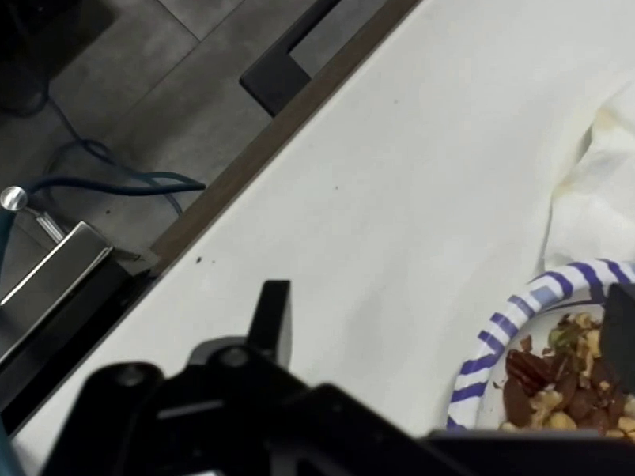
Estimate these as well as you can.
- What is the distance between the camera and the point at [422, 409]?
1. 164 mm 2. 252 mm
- 2.
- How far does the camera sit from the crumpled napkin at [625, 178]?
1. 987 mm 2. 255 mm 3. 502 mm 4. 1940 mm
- 2.
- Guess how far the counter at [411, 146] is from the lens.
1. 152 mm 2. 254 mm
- 2.
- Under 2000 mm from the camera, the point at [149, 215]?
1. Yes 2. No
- 1.
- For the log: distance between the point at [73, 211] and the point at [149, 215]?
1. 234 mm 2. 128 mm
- 2.
